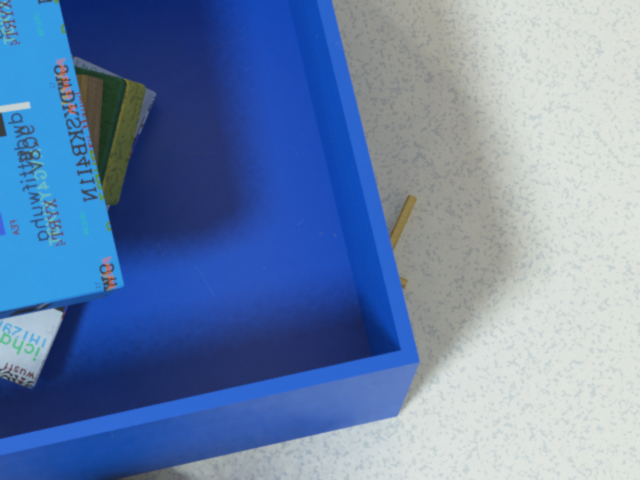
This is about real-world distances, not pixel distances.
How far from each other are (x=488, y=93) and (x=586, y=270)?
0.368 feet

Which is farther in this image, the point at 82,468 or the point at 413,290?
the point at 413,290

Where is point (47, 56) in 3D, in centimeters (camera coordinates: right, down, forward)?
(-11.8, -7.9, 59.5)

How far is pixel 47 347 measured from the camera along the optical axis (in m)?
0.697

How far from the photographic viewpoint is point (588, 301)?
73.3cm

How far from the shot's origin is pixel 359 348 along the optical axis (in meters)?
0.724

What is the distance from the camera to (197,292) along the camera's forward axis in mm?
732

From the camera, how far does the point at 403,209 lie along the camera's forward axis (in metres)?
0.742

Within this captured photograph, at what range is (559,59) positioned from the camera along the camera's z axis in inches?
30.24

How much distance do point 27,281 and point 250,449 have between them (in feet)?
0.612

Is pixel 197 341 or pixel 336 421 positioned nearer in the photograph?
pixel 336 421

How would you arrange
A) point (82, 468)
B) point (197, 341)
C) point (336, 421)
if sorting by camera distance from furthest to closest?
1. point (197, 341)
2. point (336, 421)
3. point (82, 468)

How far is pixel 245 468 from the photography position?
0.711 m

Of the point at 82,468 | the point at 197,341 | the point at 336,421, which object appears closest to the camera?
the point at 82,468

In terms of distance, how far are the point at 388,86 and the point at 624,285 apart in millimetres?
168

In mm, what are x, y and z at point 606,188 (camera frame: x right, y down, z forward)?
(156, -28, 749)

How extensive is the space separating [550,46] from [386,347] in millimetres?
238

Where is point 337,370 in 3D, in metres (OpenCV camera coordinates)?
(0.007, 0.052, 0.553)

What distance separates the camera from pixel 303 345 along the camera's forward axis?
0.725 meters

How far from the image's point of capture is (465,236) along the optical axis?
0.743m

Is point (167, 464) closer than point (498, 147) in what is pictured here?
Yes

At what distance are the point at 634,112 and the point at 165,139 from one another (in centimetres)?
25.8

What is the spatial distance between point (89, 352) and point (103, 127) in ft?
0.442
